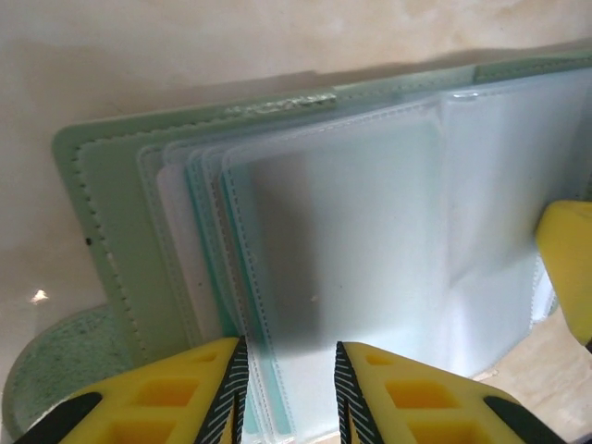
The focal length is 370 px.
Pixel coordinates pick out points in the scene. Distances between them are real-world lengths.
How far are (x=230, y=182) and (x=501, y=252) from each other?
0.095 metres

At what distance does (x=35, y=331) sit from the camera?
0.082 m

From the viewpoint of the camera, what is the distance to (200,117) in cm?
7.6

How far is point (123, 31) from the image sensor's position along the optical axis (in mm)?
67

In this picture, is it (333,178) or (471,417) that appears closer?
(471,417)

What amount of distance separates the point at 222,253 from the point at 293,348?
0.037m

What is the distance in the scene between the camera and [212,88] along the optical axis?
0.076 m

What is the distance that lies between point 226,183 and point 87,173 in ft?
0.090

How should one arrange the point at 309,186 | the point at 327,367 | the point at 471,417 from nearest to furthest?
the point at 471,417 → the point at 309,186 → the point at 327,367

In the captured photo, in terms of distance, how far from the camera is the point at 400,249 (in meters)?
0.102

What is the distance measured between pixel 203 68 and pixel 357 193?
0.046 m

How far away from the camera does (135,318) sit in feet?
0.280

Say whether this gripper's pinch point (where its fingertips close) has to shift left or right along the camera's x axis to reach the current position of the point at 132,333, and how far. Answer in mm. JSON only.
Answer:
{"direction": "left", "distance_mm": 38}

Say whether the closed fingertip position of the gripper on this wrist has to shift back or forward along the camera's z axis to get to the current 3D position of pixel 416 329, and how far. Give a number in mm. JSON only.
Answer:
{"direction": "forward", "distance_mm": 23}

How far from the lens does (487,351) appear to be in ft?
0.459

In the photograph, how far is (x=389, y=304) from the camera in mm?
109

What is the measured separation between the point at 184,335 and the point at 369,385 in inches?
1.83

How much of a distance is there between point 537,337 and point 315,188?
147mm

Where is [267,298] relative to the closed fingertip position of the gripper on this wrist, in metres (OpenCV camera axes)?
(-0.006, -0.016, -0.001)

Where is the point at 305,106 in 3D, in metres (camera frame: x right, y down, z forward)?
(0.004, -0.027, 0.083)

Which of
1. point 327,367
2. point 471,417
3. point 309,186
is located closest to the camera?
point 471,417

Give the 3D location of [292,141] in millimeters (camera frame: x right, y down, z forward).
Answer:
(1, -19, 81)

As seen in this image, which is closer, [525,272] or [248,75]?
[248,75]

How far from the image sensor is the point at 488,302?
128 mm

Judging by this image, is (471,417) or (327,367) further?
(327,367)

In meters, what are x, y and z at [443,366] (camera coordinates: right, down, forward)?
(0.056, 0.051, 0.131)

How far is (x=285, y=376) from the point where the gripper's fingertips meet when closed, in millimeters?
16
